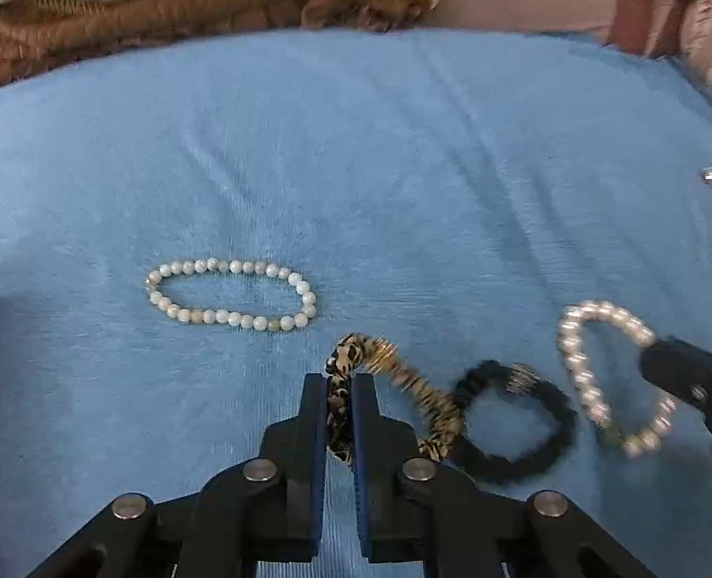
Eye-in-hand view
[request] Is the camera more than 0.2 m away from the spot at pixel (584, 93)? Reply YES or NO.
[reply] YES.
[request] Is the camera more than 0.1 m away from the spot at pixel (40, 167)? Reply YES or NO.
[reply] YES.
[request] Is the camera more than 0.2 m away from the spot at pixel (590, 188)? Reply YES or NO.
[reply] YES.
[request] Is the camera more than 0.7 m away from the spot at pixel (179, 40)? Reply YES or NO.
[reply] NO.
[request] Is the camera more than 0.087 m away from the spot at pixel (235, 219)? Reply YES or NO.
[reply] YES.
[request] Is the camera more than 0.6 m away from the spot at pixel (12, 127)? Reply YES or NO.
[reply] NO.
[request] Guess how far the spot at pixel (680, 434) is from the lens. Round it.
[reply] Approximately 0.16 m.
